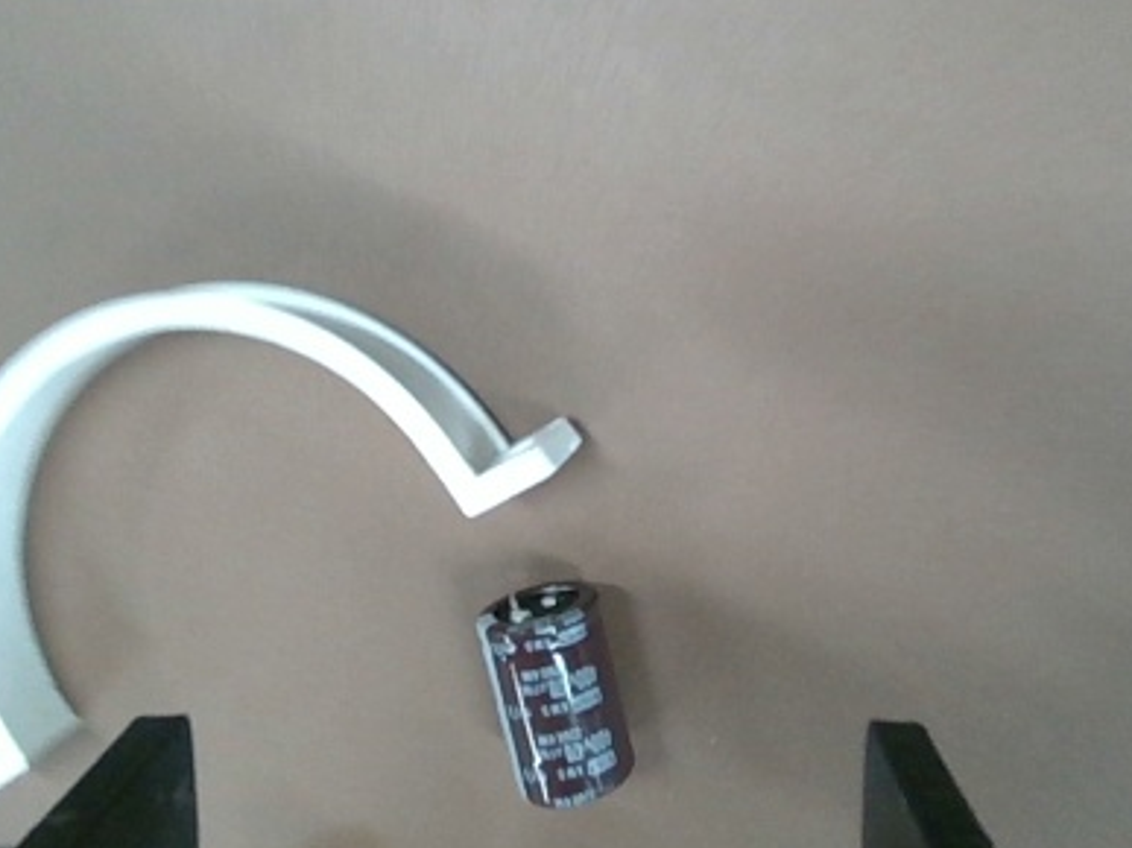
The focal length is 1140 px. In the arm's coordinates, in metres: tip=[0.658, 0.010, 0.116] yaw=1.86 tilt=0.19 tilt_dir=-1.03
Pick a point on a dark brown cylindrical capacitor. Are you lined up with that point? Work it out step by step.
Dark brown cylindrical capacitor: pixel (542, 636)
Where the gripper would land: (645, 540)
Error right in the picture ≈ -0.022 m
Error up in the picture ≈ -0.017 m
Picture right, in the arm's axes = (cos(yaw), sin(yaw)) = (cos(1.86), sin(1.86)) = (-0.285, 0.958)
Picture up, in the arm's axes = (-sin(yaw), cos(yaw)) = (-0.958, -0.285)
Move = error right * picture right + error up * picture up = -0.022 * (-0.285, 0.958) + (-0.017) * (-0.958, -0.285) = (0.023, -0.016) m
New position = tip + move = (0.658, 0.010) + (0.023, -0.016) = (0.681, -0.006) m
Distance to move = sqrt(0.023^2 + (-0.016)^2) = 0.028 m
Lined up (within 0.02 m)? 0.028 >= 0.02, so no
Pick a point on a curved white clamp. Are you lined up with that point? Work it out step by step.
Curved white clamp: pixel (21, 714)
Where the gripper would land: (645, 540)
Error right in the picture ≈ -0.171 m
Error up in the picture ≈ -0.051 m
Picture right, in the arm's axes = (cos(yaw), sin(yaw)) = (cos(1.86), sin(1.86)) = (-0.285, 0.958)
Picture up, in the arm's axes = (-sin(yaw), cos(yaw)) = (-0.958, -0.285)
Move = error right * picture right + error up * picture up = -0.171 * (-0.285, 0.958) + (-0.051) * (-0.958, -0.285) = (0.098, -0.149) m
New position = tip + move = (0.658, 0.010) + (0.098, -0.149) = (0.756, -0.139) m
Distance to move = sqrt(0.098^2 + (-0.149)^2) = 0.178 m
Lined up (within 0.02 m)? 0.178 >= 0.02, so no
